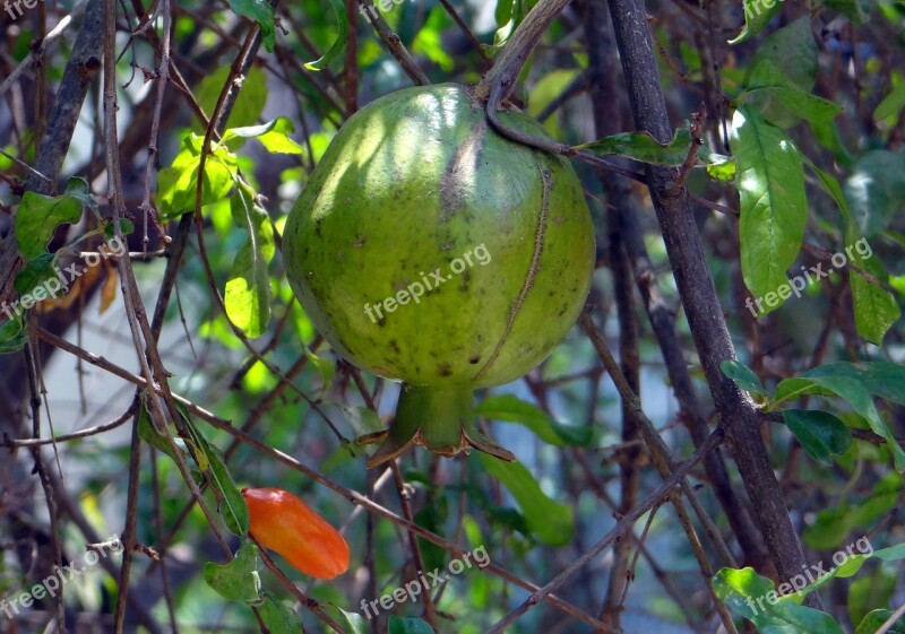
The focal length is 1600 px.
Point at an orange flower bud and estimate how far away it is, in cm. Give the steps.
Location: (295, 532)
Edge pixels: (242, 489), (345, 571)
Apparent size = √((345 - 242)² + (571 - 489)²) = 132 px
True size ≈ 3.6 cm
Depth = focal length · true size / apparent size = 1600 · 3.6 / 132 = 43.6 cm
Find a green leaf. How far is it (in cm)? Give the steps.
Location: (768, 202)
Edge pixels: (757, 112), (773, 309)
Apparent size = √((773 - 757)² + (309 - 112)²) = 198 px
True size ≈ 4.9 cm
Depth = focal length · true size / apparent size = 1600 · 4.9 / 198 = 39.6 cm
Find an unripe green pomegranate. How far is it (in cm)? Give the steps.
Location: (439, 257)
Edge pixels: (425, 87), (453, 453)
Apparent size = √((453 - 425)² + (453 - 87)²) = 367 px
True size ≈ 8.7 cm
Depth = focal length · true size / apparent size = 1600 · 8.7 / 367 = 37.9 cm
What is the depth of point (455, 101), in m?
0.40
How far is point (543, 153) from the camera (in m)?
0.39
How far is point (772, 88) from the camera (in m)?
0.42
